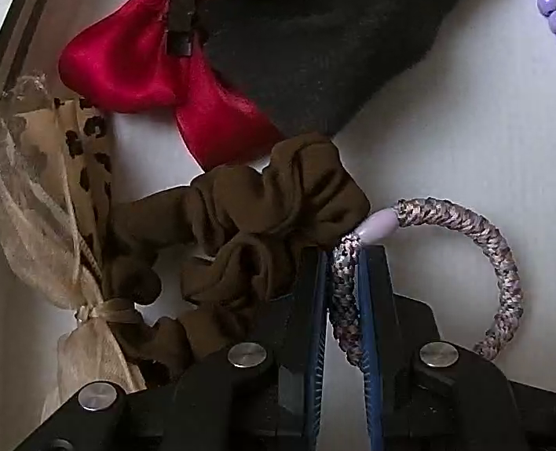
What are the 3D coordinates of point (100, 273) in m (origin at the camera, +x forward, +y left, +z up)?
(0.111, 0.043, -0.013)

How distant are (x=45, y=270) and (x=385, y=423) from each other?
8.3cm

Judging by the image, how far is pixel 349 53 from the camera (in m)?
0.118

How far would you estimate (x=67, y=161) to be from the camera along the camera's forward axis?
118mm

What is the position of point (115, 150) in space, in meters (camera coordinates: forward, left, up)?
(0.146, 0.052, 0.022)

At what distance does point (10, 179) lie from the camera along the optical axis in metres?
0.109

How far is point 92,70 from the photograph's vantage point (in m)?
0.133

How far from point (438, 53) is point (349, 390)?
4.53 inches

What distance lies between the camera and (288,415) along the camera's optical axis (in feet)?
0.252

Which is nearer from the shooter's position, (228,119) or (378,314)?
(378,314)

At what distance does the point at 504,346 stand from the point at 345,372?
5.1 cm

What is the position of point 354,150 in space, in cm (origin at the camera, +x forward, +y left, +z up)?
(14.7, -2.4, 2.3)

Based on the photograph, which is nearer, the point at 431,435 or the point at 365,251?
the point at 431,435

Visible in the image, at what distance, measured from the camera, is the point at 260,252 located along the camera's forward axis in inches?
4.59

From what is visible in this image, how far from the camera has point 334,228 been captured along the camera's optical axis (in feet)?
0.394

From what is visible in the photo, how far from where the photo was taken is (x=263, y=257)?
0.383ft

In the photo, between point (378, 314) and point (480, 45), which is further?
point (480, 45)

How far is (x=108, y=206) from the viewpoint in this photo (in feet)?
0.406

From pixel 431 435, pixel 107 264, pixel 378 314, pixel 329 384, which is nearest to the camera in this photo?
pixel 431 435

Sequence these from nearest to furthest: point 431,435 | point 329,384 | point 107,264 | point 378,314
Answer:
point 431,435, point 378,314, point 107,264, point 329,384

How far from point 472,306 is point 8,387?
14.6 centimetres

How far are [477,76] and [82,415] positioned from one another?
0.505 ft

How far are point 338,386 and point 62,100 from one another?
0.123m
